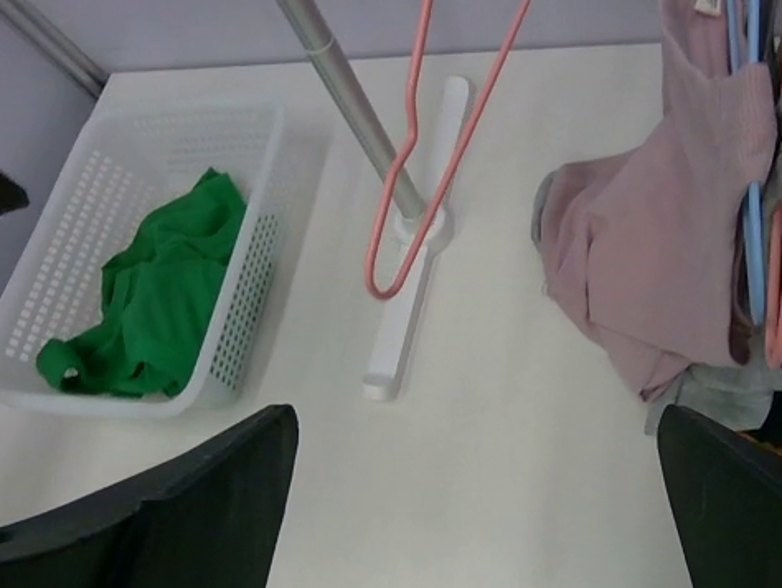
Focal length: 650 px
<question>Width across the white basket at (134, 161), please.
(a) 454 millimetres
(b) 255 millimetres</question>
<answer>(b) 255 millimetres</answer>
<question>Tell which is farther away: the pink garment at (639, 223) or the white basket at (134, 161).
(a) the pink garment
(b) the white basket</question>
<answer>(b) the white basket</answer>
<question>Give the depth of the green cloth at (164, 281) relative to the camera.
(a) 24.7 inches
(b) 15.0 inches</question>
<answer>(a) 24.7 inches</answer>
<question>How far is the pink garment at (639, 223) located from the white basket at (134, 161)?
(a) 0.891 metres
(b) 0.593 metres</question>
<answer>(b) 0.593 metres</answer>
